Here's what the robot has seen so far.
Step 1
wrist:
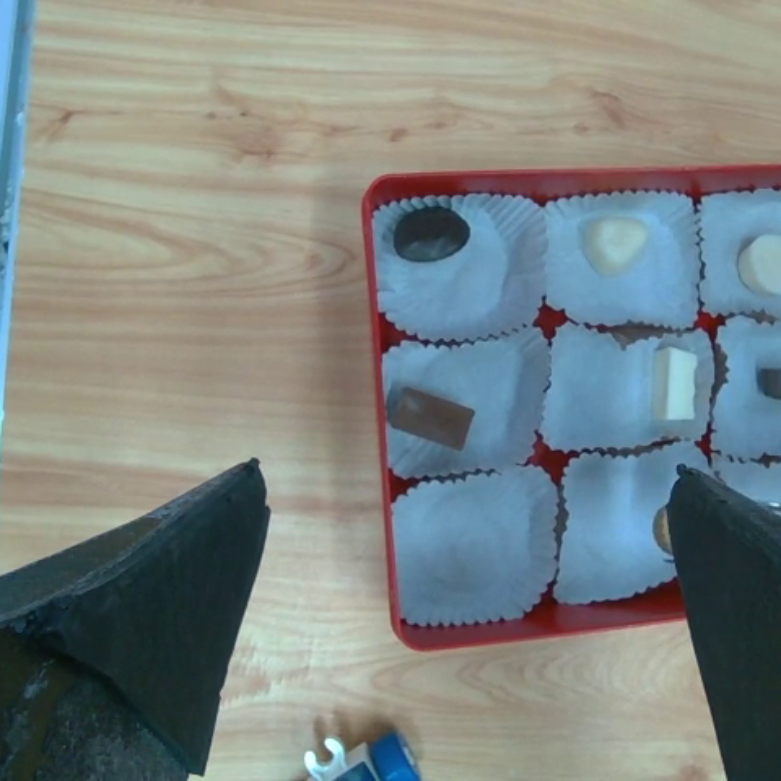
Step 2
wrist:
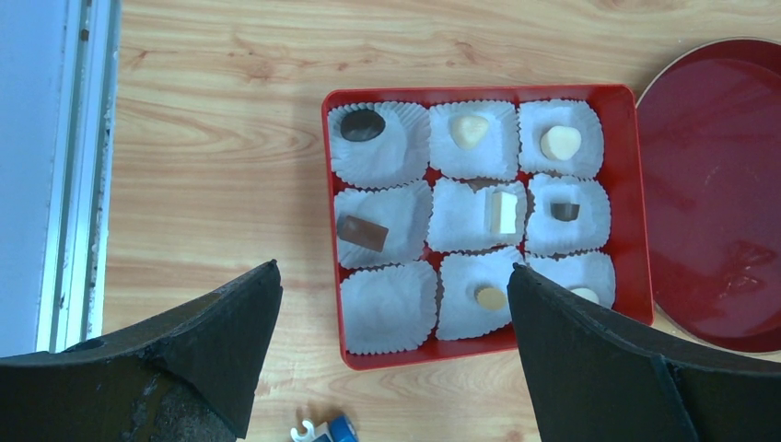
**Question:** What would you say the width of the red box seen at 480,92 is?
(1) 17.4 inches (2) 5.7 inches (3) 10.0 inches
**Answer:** 3

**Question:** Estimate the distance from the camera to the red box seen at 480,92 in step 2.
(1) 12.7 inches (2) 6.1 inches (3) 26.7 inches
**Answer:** 1

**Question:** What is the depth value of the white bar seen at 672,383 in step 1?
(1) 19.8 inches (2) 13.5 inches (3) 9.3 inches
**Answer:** 2

